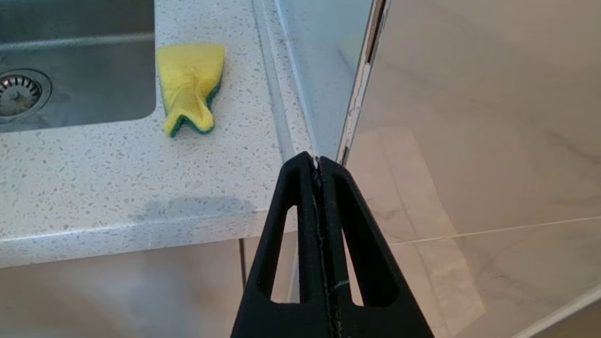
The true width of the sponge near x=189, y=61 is 47 mm.
